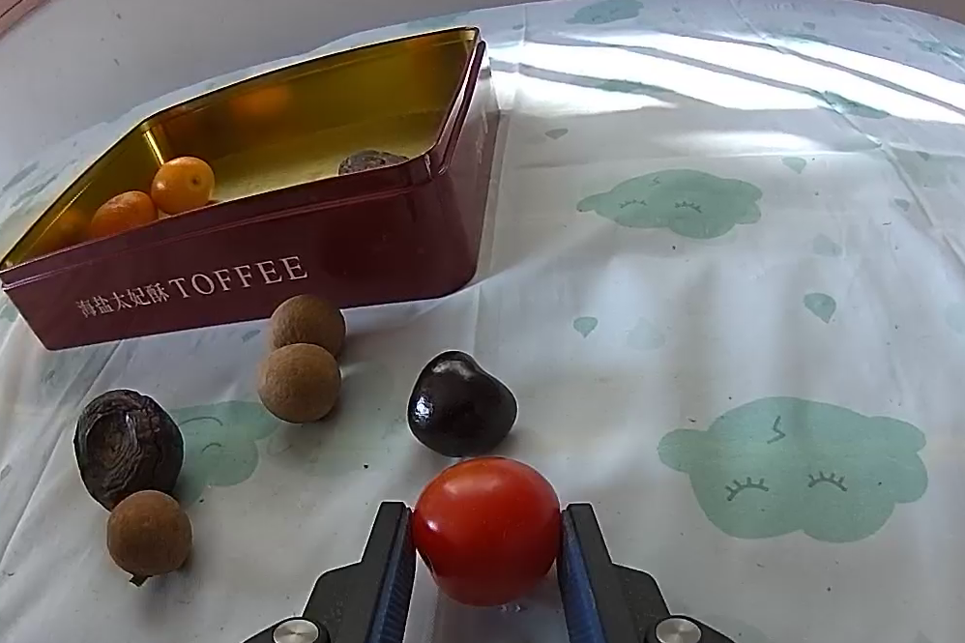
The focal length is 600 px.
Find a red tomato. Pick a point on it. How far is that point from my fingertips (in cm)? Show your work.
Where the fingertips would meet: pixel (489, 536), depth ~ 12.9 cm
Red tomato: pixel (485, 521), depth ~ 10.9 cm
Forward = object depth - fingertip depth = 10.9 - 12.9 = -2.0 cm
Right of the fingertips ~ -0.1 cm
Down from the fingertips ~ -0.9 cm
Straight-line distance = sqrt(forward**2 + right**2 + down**2) = sqrt((-2.0)**2 + (-0.1)**2 + (-0.9)**2) = 2.2 cm
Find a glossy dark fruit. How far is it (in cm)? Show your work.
Location: (458, 407)
Edges: (419, 377), (499, 443)
Span in pixels = sqrt((499 - 419)**2 + (443 - 377)**2) = 104 px
Actual span ~ 2.6 cm
Depth = focal length * actual span / span in pixels = 600 * 2.6 / 104 = 15.0 cm
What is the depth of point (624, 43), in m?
0.37
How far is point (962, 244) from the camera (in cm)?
17.1
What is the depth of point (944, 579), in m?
0.10
